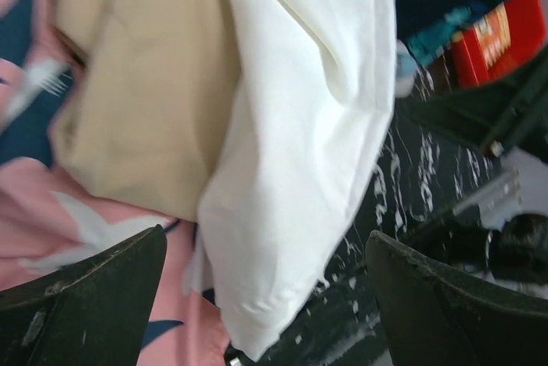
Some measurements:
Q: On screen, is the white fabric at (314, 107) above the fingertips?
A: yes
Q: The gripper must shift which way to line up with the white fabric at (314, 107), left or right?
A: right
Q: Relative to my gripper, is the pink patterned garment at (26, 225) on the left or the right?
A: left
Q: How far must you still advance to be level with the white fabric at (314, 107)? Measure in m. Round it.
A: 0.12
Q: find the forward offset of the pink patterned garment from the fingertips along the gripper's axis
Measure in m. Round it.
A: 0.03
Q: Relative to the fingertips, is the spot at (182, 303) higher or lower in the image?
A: lower
